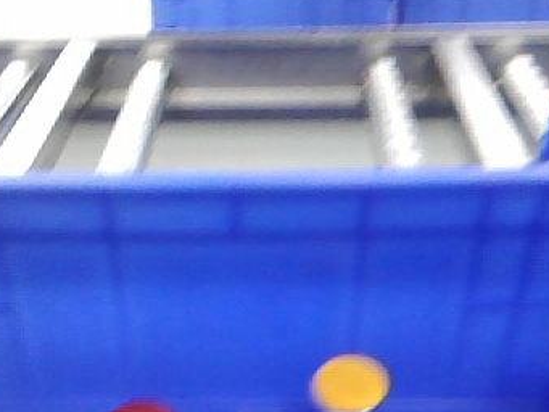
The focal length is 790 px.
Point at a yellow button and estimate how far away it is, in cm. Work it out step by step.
Location: (351, 382)
Opposite edges: (311, 386), (388, 386)
Size in the image = 388 − 311 = 77 px
Actual size ≈ 3.9 cm
Distance from the camera = focal length × actual size / size in the image = 790 × 3.9 / 77 = 40.0 cm
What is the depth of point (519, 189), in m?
0.398
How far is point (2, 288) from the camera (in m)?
0.441
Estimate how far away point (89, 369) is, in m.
0.474
